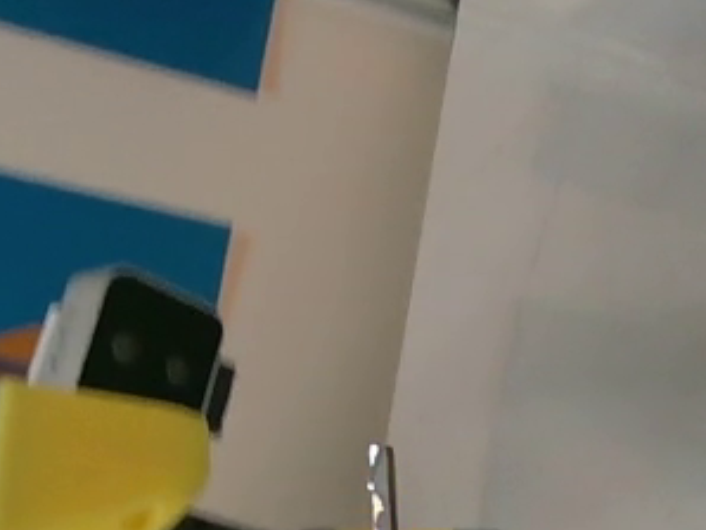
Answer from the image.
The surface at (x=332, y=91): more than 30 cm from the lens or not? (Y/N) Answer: Y
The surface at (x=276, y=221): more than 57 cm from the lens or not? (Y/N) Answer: Y
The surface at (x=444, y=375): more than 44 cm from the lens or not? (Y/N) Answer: Y
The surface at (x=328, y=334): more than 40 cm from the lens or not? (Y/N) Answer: Y
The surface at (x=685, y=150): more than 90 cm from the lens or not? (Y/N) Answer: N
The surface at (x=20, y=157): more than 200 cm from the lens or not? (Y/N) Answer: N
